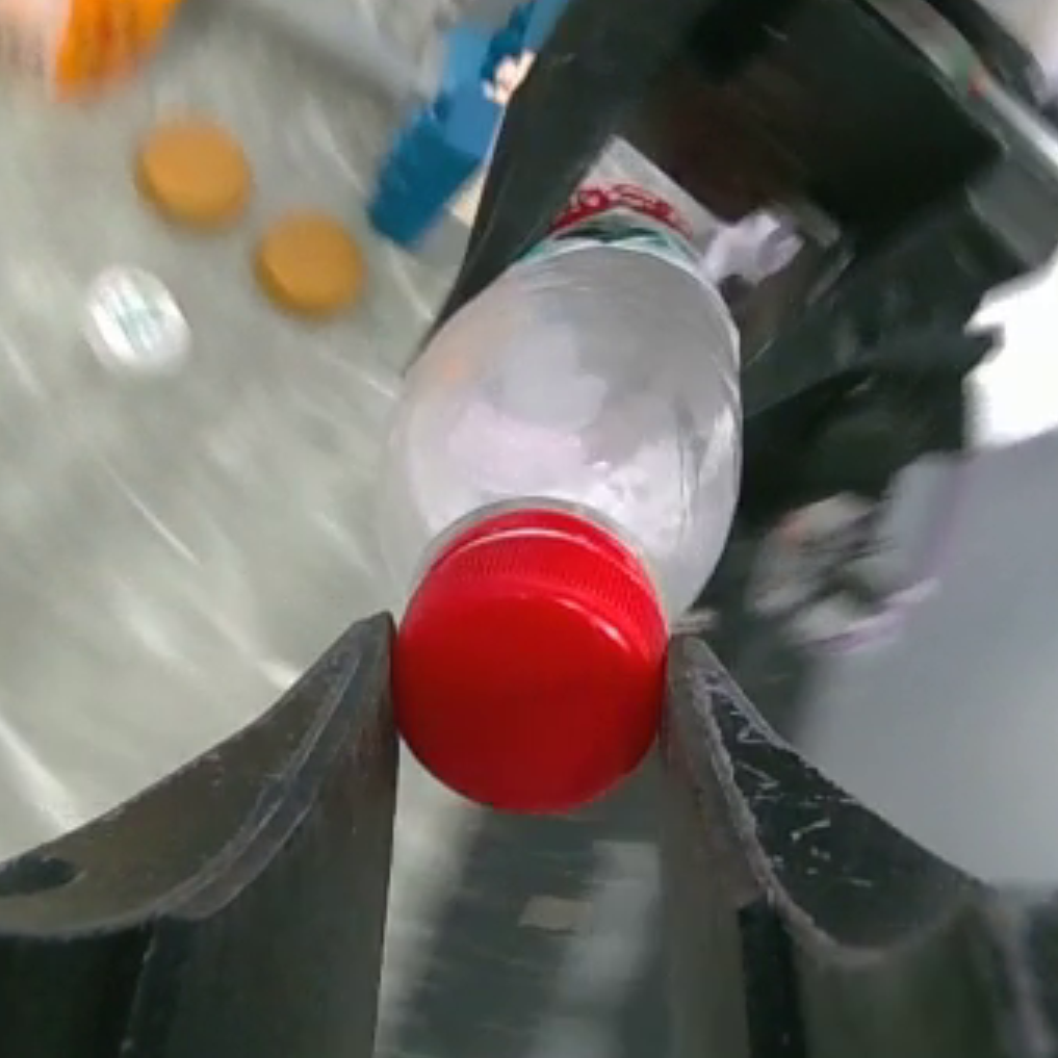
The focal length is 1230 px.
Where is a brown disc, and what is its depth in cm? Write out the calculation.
Location: (195, 173)
Edge pixels: (135, 174), (251, 174)
Span in pixels = 251 - 135 = 116 px
Real span ≈ 4.0 cm
Depth = focal length · real span / span in pixels = 1230 · 4.0 / 116 = 42.4 cm
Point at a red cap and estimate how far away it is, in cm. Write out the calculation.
Location: (535, 635)
Edge pixels: (530, 510), (530, 809)
Span in pixels = 809 - 510 = 299 px
Real span ≈ 3.5 cm
Depth = focal length · real span / span in pixels = 1230 · 3.5 / 299 = 14.4 cm
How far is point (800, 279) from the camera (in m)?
0.252
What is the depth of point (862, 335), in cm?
23.6
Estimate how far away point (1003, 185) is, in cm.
20.4
